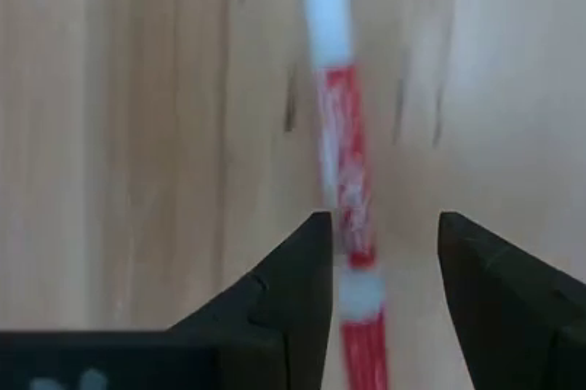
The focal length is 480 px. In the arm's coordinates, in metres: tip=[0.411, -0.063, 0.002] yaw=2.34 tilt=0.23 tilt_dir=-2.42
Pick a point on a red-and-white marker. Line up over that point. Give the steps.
Red-and-white marker: at (343, 163)
Spot straight below the gripper: (382, 213)
Error right in the picture ~ -0.010 m
Error up in the picture ~ 0.014 m
Picture right, in the arm's axes = (cos(yaw), sin(yaw)) = (cos(2.34), sin(2.34)) = (-0.696, 0.718)
Picture up, in the arm's axes = (-sin(yaw), cos(yaw)) = (-0.718, -0.696)
Move = error right * picture right + error up * picture up = -0.010 * (-0.696, 0.718) + 0.014 * (-0.718, -0.696) = (-0.003, -0.017) m
Goal = tip + move = (0.411, -0.063) + (-0.003, -0.017) = (0.408, -0.080) m
Distance to move = sqrt((-0.003)**2 + (-0.017)**2) = 0.017 m
Lined up to begin with (within 0.02 m)? 0.017 < 0.02, so yes
